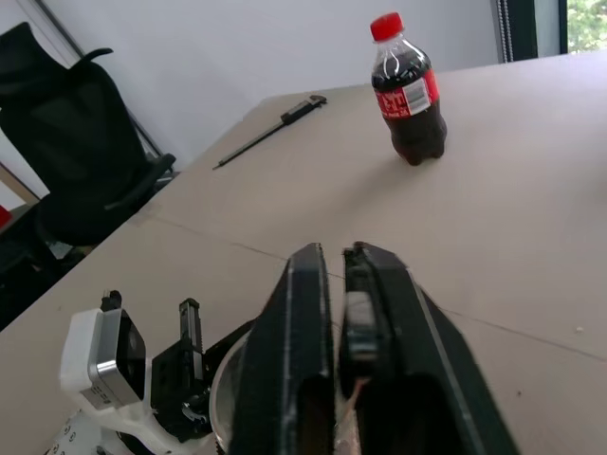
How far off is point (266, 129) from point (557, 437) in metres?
0.608

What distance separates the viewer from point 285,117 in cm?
64.7

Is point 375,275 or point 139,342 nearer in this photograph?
point 375,275

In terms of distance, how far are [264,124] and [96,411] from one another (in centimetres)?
59.8

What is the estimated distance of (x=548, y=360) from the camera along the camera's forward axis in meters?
0.215

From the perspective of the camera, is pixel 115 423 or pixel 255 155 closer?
pixel 115 423

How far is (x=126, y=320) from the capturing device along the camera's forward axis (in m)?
0.205

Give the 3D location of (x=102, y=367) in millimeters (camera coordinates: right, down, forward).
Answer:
(-92, 66, 174)

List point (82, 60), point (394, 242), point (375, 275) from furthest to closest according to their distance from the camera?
point (82, 60) → point (394, 242) → point (375, 275)

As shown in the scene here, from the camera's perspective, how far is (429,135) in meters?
0.381

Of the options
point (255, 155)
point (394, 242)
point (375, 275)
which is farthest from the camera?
point (255, 155)

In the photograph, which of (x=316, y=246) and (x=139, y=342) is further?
(x=139, y=342)

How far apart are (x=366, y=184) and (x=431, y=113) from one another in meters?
0.101

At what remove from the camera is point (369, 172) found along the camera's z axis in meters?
0.437

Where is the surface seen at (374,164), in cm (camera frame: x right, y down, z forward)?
(8.9, -7.4, 44.3)

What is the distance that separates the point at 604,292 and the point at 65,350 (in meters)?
0.309

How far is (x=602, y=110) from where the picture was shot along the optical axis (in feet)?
1.117

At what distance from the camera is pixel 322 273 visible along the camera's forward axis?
7.8 centimetres

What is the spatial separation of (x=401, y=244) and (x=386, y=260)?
0.265 meters

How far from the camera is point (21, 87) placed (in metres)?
0.940

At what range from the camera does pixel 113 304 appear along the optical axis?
211 millimetres

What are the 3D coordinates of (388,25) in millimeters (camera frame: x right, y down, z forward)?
(80, -179, 330)

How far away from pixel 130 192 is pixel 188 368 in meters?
0.804
